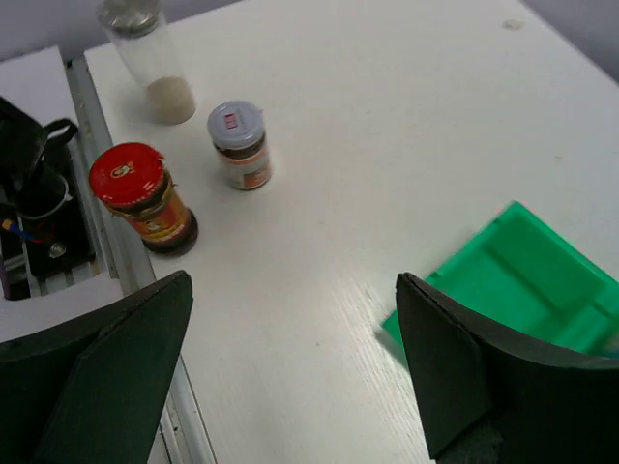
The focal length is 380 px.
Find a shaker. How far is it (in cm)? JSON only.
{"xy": [133, 23], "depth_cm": 40.0}
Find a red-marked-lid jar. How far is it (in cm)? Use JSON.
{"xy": [130, 179], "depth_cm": 33.3}
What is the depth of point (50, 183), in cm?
43.7
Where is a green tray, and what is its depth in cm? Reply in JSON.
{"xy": [518, 275], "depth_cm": 41.6}
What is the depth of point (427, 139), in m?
0.52
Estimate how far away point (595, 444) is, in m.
0.05
